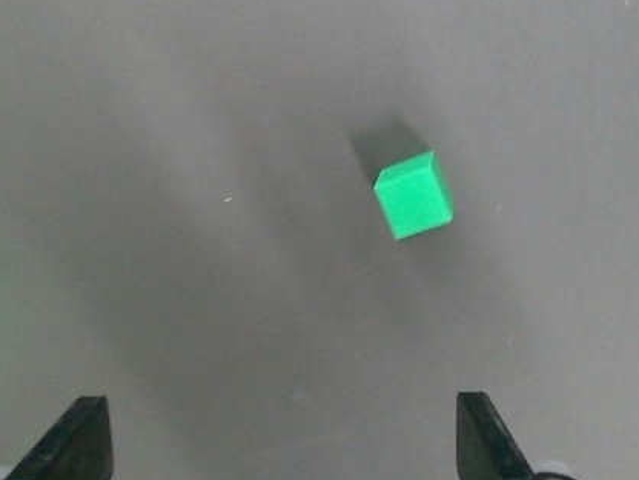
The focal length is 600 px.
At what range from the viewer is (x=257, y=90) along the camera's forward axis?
0.374 m

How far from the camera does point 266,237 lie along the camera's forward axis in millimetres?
412

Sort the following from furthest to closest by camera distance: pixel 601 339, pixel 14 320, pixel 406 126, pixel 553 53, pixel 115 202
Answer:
1. pixel 14 320
2. pixel 115 202
3. pixel 601 339
4. pixel 406 126
5. pixel 553 53

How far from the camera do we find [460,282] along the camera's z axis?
0.394 meters

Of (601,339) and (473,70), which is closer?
(473,70)

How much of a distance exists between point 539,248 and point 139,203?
0.273 metres

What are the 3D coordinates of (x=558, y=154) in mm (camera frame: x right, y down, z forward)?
(142, -51, 350)

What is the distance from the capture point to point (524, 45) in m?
0.332

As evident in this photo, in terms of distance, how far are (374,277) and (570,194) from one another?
135 millimetres

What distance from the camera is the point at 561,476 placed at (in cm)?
11.0

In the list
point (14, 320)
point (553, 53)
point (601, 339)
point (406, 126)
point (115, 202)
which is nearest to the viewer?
point (553, 53)

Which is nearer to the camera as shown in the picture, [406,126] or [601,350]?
[406,126]

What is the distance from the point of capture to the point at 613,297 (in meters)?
0.377

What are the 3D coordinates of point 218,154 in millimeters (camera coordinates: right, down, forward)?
(-67, -57, 396)

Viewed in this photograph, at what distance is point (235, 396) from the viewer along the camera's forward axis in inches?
18.46

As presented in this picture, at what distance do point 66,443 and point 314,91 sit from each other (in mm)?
279

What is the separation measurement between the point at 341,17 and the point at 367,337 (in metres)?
0.216

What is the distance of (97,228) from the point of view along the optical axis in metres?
0.437

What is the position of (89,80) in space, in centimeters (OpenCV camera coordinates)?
(-15.4, -10.7, 39.4)

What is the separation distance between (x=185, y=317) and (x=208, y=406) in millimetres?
80

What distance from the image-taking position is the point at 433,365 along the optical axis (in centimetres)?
42.2

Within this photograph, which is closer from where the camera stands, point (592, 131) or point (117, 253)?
point (592, 131)

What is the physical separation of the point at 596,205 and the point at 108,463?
12.16 inches
